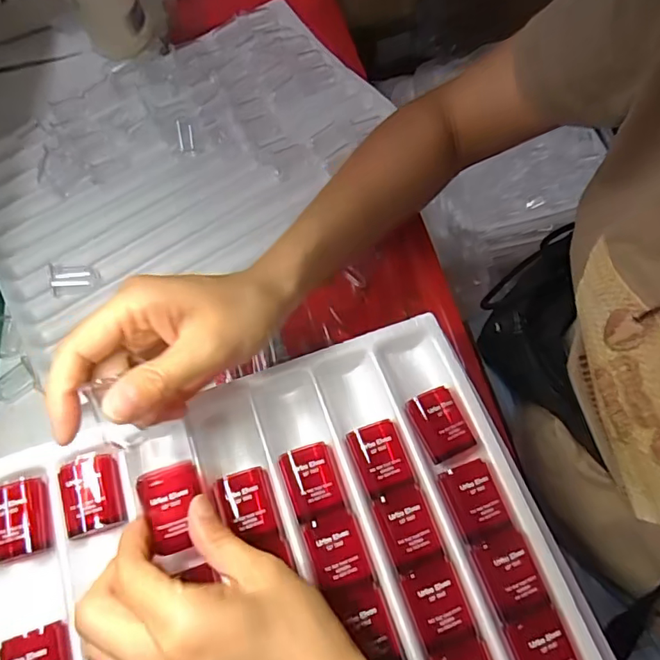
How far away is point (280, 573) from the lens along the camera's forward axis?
0.23 metres

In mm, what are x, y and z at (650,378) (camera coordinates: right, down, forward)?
(170, 26, 271)

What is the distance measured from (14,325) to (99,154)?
7.13 inches

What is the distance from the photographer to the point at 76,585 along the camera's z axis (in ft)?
0.94

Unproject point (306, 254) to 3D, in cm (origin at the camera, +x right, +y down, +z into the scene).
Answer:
(-1.3, -4.3, 29.1)

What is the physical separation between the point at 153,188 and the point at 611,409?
422 millimetres

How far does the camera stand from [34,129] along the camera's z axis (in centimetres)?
49.6

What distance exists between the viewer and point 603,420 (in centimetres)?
31.4

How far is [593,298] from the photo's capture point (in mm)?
308

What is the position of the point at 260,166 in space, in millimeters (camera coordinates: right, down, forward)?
(-65, -152, 478)

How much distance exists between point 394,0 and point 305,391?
1.06m

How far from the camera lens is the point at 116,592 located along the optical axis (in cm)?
23.0

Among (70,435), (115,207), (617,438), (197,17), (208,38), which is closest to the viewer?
(70,435)

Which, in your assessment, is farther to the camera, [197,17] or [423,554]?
[197,17]

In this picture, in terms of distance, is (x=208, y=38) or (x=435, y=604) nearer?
(x=435, y=604)

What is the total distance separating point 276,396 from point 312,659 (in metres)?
0.15

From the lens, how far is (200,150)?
49.6cm

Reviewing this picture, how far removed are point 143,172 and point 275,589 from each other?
409mm

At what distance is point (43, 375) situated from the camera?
0.40m

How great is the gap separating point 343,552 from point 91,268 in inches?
12.70

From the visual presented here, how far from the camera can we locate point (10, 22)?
1.819 ft

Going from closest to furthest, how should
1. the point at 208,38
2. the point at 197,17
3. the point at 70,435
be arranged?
the point at 70,435, the point at 208,38, the point at 197,17
